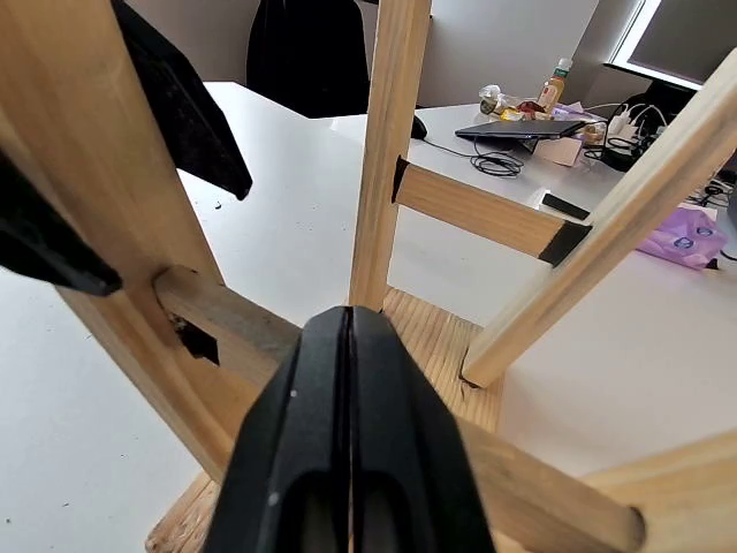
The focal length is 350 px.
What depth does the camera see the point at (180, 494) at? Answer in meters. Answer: Estimated at 0.182 m.
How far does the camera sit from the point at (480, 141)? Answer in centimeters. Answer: Looks like 86.1 cm.
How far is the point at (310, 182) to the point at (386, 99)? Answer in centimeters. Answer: Roughly 32.7 cm in a straight line.
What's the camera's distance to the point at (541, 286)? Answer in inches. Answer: The point at (541, 286) sits about 8.4 in away.
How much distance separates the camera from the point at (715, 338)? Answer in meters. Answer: 0.406 m from the camera.
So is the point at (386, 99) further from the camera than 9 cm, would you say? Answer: yes
